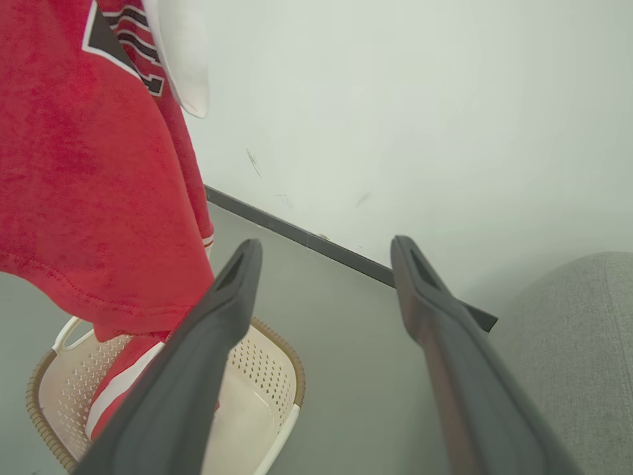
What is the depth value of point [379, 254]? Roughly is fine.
25 inches.
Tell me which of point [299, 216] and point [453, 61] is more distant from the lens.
Point [299, 216].
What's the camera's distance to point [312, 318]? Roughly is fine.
24 inches.
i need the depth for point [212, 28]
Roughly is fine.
21 inches.
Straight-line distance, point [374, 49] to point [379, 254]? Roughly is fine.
14 inches.
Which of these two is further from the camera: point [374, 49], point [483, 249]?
Point [483, 249].
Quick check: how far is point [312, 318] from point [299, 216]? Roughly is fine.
8 inches.
